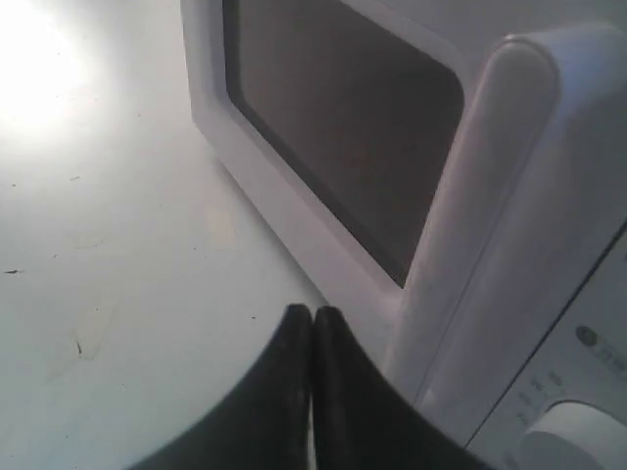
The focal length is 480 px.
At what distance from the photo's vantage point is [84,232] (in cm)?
34.5

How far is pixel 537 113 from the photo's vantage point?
101mm

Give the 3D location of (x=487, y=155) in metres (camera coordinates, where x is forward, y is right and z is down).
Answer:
(0.113, 0.041, -0.014)

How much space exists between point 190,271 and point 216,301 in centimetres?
3.1

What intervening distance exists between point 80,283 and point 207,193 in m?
0.116

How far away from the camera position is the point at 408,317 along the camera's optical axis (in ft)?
0.531

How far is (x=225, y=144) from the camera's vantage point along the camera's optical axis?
1.204 ft

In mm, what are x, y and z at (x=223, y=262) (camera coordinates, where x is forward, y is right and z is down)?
(332, -61, 32)

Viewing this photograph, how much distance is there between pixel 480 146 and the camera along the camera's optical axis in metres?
0.114

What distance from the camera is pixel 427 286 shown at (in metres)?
0.148

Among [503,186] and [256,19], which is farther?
[256,19]

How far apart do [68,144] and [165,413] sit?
27.2 cm

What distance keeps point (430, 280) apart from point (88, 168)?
0.339m

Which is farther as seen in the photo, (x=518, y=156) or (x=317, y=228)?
(x=317, y=228)

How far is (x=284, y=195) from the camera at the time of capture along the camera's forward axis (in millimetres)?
302

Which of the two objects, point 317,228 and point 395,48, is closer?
point 395,48

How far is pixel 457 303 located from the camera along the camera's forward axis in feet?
0.465
